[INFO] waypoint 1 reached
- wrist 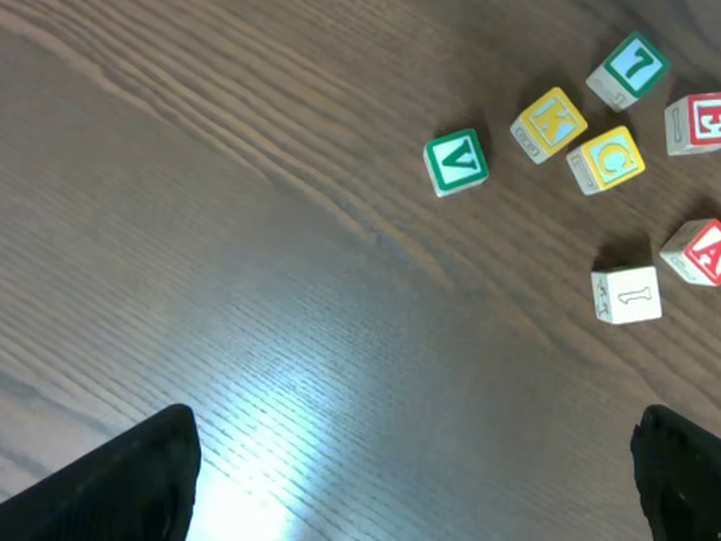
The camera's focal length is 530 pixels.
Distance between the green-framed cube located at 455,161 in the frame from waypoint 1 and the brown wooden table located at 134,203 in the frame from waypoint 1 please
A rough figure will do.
The 3D distance between the green-framed cube located at 455,161 in the frame from waypoint 1 and the brown wooden table located at 134,203 in the frame from waypoint 1 comes to 205mm.
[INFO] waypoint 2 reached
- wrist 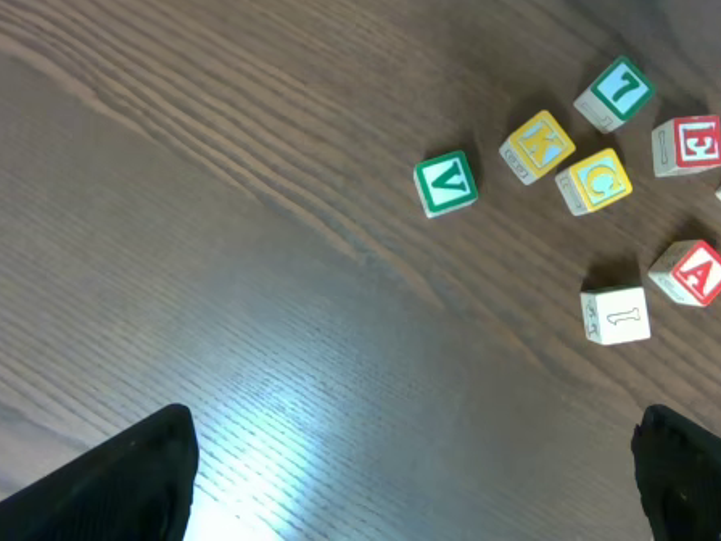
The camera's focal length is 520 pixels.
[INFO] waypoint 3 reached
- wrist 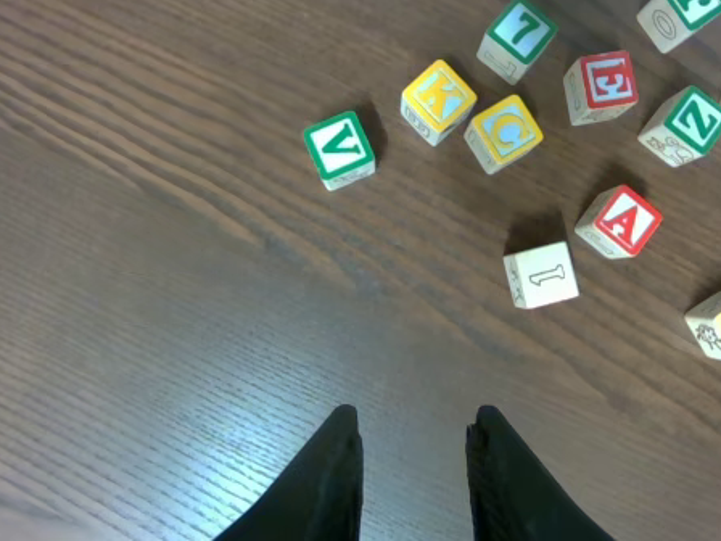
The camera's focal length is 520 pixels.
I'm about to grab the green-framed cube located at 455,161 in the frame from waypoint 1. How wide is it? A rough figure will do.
The green-framed cube located at 455,161 in the frame from waypoint 1 is approximately 33mm in width.
